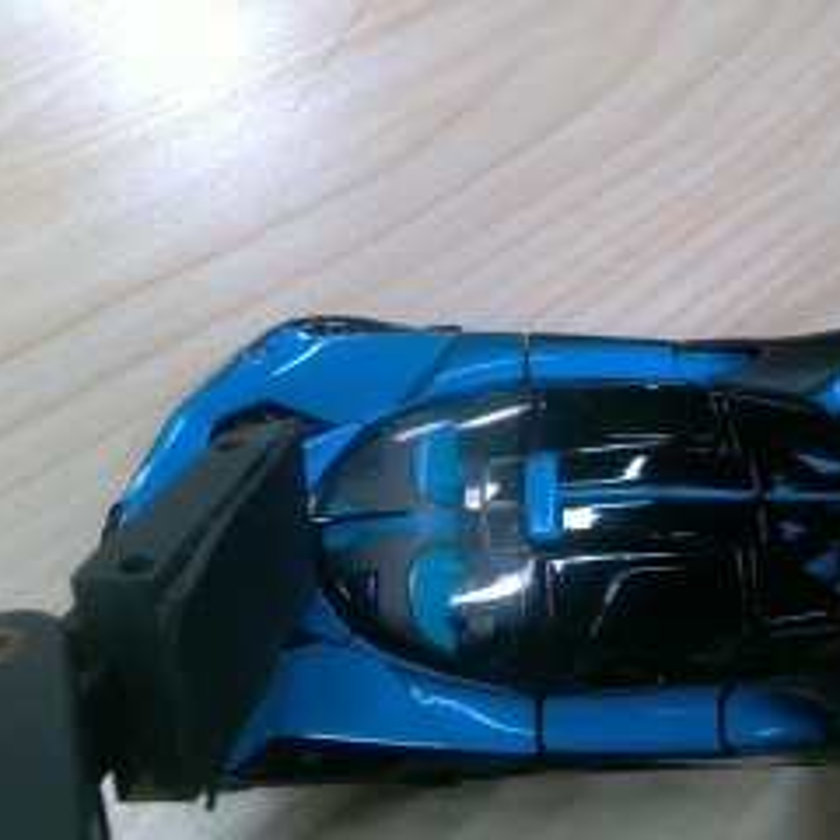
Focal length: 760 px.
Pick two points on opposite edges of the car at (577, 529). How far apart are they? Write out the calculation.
Real size ~ 5.7 cm
Opposite edges: (571, 336), (586, 763)
Size in pixels = sqrt((586 - 571)**2 + (763 - 336)**2) = 427 px
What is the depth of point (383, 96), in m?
0.176
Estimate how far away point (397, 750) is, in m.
0.085
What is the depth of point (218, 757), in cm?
6.8
